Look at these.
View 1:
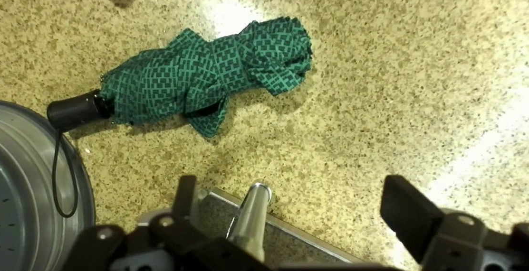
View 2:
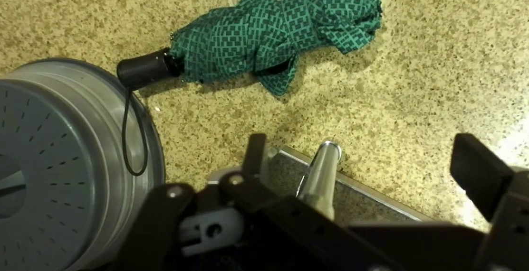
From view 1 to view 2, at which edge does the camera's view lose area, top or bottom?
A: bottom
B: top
B
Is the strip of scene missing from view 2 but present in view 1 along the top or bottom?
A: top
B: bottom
A
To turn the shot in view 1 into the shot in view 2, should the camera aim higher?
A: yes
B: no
B
